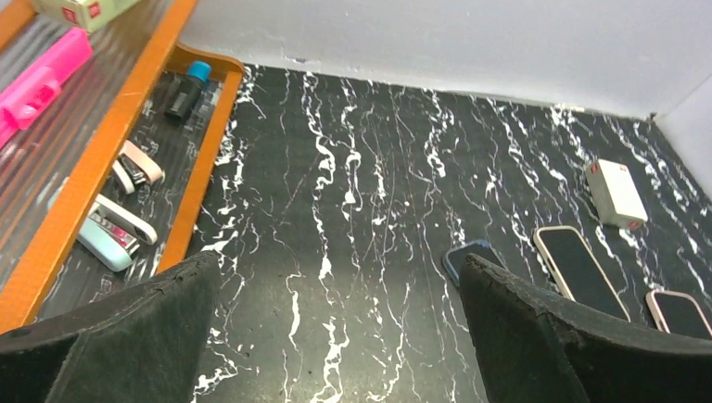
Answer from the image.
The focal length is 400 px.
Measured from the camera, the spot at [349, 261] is 472 millimetres away.
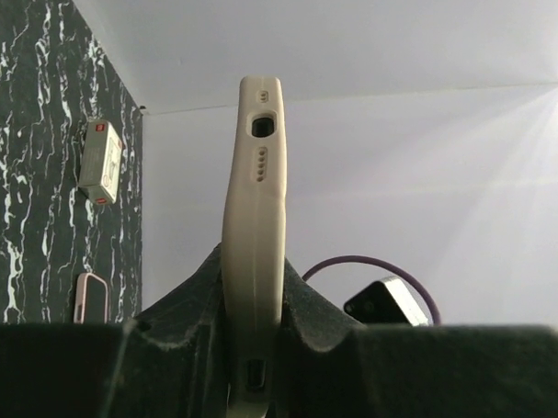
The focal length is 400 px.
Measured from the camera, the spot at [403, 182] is 863 millimetres away.
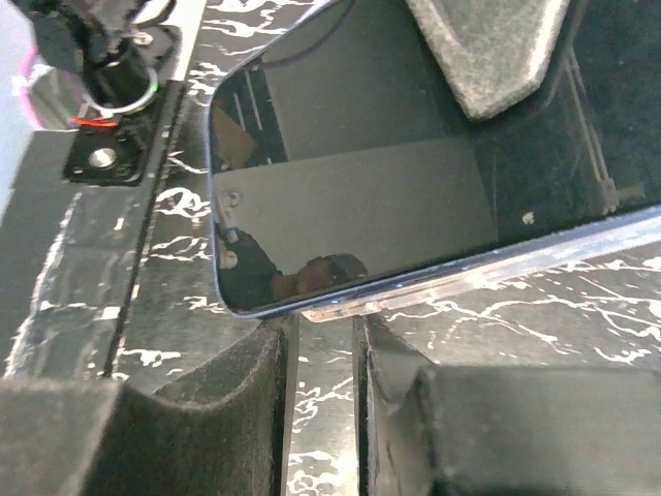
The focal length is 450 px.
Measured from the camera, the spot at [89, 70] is 368 millimetres away.
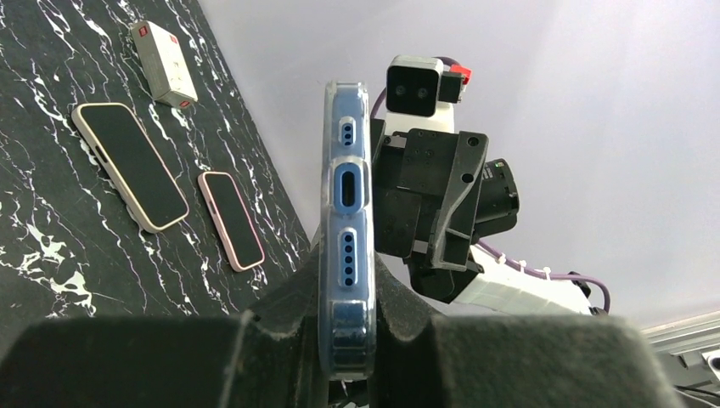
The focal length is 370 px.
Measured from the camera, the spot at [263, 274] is 580 millimetres away.
